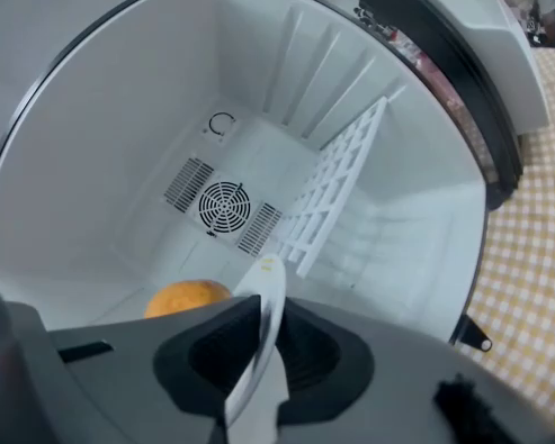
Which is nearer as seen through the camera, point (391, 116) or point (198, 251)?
point (391, 116)

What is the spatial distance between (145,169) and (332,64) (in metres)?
0.269

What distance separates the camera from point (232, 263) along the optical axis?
0.861 ft

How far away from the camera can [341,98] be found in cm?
16.4

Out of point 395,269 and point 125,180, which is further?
point 395,269

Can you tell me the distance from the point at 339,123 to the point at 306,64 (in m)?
0.086

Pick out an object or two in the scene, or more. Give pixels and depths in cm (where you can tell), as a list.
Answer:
- orange (188,297)
- plate (261,356)
- fan vent (223,205): 25.5 cm
- wire shelf (338,189)

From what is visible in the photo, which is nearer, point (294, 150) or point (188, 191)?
point (188, 191)

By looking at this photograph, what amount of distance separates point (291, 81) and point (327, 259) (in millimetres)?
281

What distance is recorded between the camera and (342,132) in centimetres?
21.2

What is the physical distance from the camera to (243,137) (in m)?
0.265

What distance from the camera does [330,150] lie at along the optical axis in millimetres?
226

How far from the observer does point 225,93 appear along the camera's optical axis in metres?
0.240

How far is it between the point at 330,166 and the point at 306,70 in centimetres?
11.6

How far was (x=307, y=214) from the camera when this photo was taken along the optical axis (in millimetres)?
164

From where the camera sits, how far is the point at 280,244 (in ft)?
0.617

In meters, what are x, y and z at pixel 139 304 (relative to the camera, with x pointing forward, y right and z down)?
(0.170, -0.177, 0.109)

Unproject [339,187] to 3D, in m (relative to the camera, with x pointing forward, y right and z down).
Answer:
(0.142, 0.054, -0.030)
